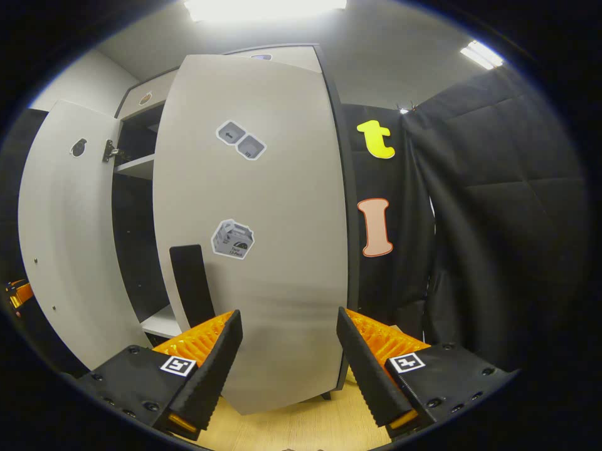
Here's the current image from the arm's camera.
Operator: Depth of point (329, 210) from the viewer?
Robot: 0.28 m.
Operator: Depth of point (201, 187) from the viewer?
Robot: 0.24 m.
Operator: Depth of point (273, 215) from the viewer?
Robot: 0.26 m.
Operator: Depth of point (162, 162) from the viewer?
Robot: 0.22 m.
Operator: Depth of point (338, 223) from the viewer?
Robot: 0.28 m.
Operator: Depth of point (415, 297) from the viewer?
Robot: 0.88 m.
